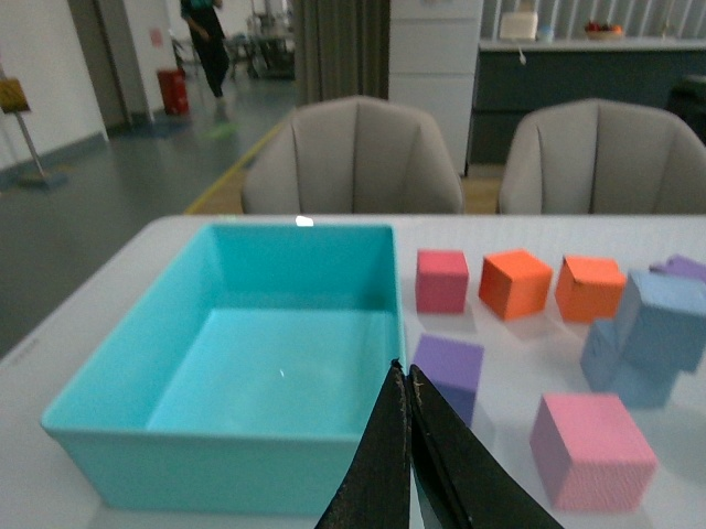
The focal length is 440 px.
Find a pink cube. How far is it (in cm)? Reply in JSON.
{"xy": [594, 457], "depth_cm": 29.8}
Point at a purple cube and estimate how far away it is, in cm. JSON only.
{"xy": [449, 363], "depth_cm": 38.1}
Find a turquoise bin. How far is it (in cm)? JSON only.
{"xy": [226, 397], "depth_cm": 43.7}
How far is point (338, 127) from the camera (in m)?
1.001
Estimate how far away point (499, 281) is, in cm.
52.8
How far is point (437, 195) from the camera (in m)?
0.911
